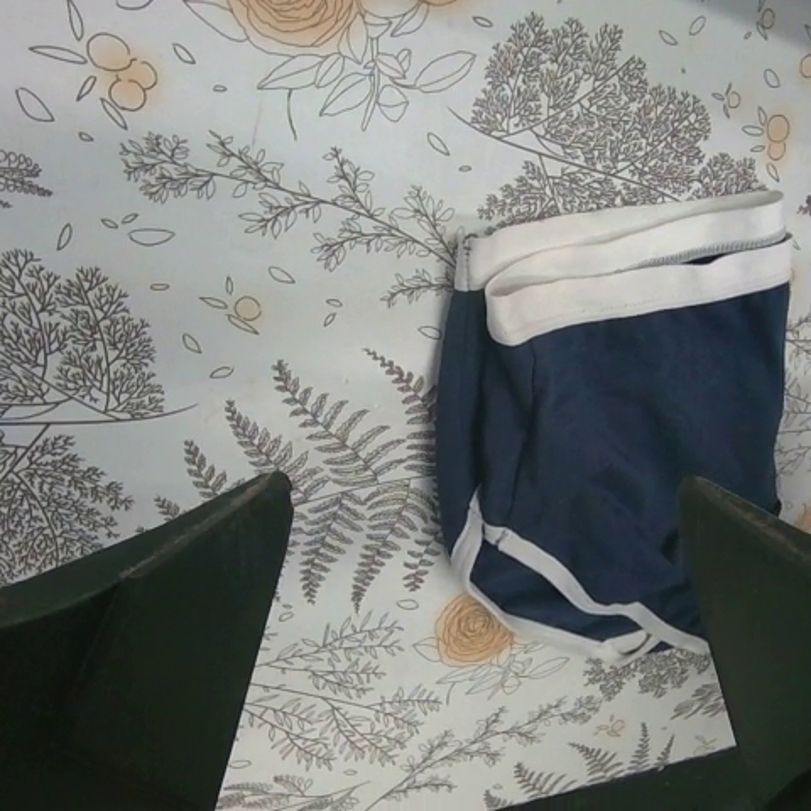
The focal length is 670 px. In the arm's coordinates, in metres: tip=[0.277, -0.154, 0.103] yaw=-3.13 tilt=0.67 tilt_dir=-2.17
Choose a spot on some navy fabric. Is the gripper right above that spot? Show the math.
Navy fabric: pixel (575, 429)
Where the gripper would land: (380, 385)
Error right in the image ≈ 0.066 m
Error up in the image ≈ -0.019 m
Image right, in the arm's axes = (cos(yaw), sin(yaw)) = (cos(-3.13), sin(-3.13)) = (-1.000, -0.012)
Image up, in the arm's axes = (-sin(yaw), cos(yaw)) = (0.012, -1.000)
Move = error right * image right + error up * image up = 0.066 * (-1.000, -0.012) + (-0.019) * (0.012, -1.000) = (-0.066, 0.018) m
New position = tip + move = (0.277, -0.154) + (-0.066, 0.018) = (0.211, -0.136) m
Distance to move = sqrt((-0.066)^2 + 0.018^2) = 0.068 m
Lined up (within 0.02 m)? 0.068 >= 0.02, so no
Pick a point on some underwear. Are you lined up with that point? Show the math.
Underwear: pixel (612, 370)
Where the gripper would land: (380, 385)
Error right in the image ≈ 0.083 m
Error up in the image ≈ 0.000 m
Image right, in the arm's axes = (cos(yaw), sin(yaw)) = (cos(-3.13), sin(-3.13)) = (-1.000, -0.012)
Image up, in the arm's axes = (-sin(yaw), cos(yaw)) = (0.012, -1.000)
Move = error right * image right + error up * image up = 0.083 * (-1.000, -0.012) + 0.000 * (0.012, -1.000) = (-0.083, -0.001) m
New position = tip + move = (0.277, -0.154) + (-0.083, -0.001) = (0.194, -0.155) m
Distance to move = sqrt((-0.083)^2 + (-0.001)^2) = 0.083 m
Lined up (within 0.02 m)? 0.083 >= 0.02, so no
